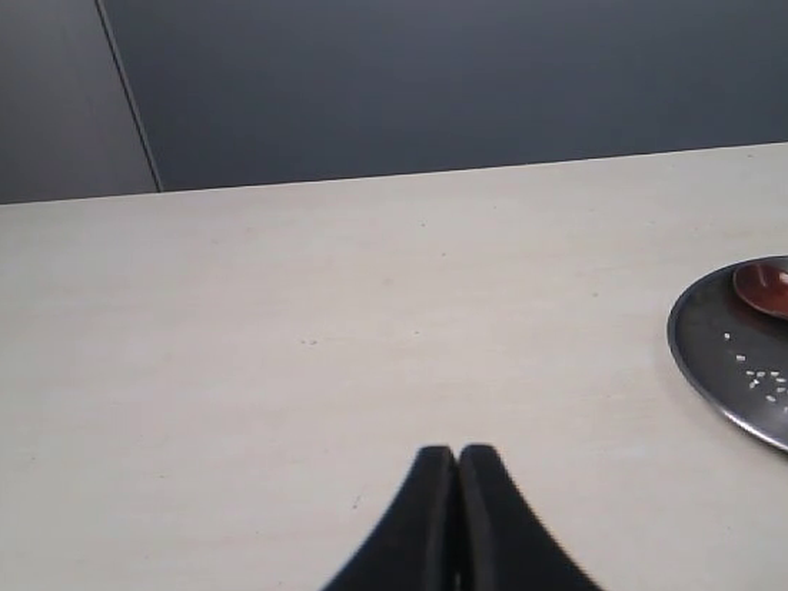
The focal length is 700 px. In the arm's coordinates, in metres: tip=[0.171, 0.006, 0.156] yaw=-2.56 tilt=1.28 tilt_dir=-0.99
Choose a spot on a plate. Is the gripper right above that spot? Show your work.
Plate: pixel (707, 358)
Where the gripper would land: below the picture
Offset right in the picture: about 0.150 m
Offset up in the picture: about 0.245 m
Picture right, in the arm's axes = (cos(yaw), sin(yaw)) = (cos(-2.56), sin(-2.56)) = (-0.836, -0.549)
Picture up, in the arm's axes = (-sin(yaw), cos(yaw)) = (0.549, -0.836)
Move = offset right * picture right + offset up * picture up = 0.150 * (-0.836, -0.549) + 0.245 * (0.549, -0.836) = (0.009, -0.287) m
Target = tip + move = (0.171, 0.006) + (0.009, -0.287) = (0.180, -0.281) m
Distance to move = sqrt(0.009^2 + (-0.287)^2) = 0.287 m
Lined up (within 0.02 m)? 0.287 >= 0.02, so no
